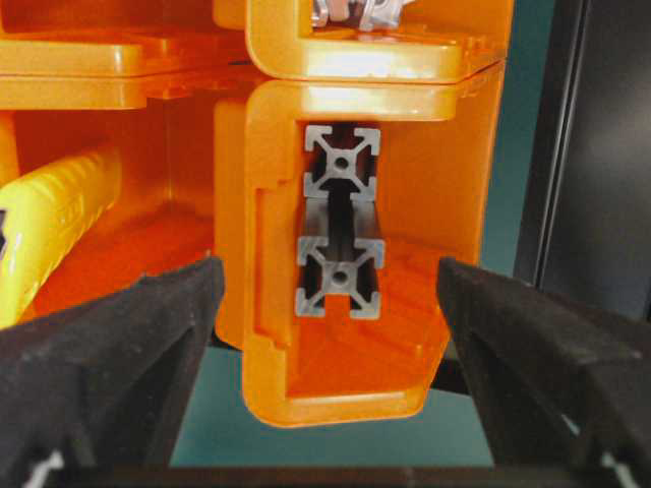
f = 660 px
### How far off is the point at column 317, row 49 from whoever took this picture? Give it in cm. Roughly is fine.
17 centimetres

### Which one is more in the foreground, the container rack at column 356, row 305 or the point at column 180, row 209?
the container rack at column 356, row 305

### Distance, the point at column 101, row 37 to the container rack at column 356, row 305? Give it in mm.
133 millimetres

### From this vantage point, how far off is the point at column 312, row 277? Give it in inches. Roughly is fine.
6 inches

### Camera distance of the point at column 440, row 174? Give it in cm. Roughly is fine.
32 centimetres

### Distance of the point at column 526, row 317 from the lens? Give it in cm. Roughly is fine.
11 centimetres

